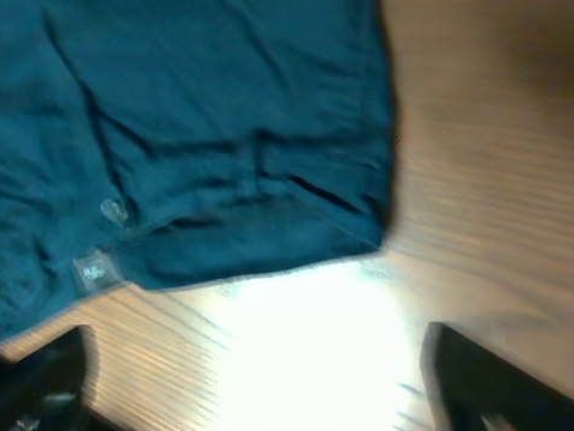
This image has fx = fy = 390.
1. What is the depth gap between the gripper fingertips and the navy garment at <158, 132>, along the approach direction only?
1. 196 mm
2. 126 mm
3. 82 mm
1. 196 mm
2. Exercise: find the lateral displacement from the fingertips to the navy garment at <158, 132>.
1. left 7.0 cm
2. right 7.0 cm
1. left 7.0 cm
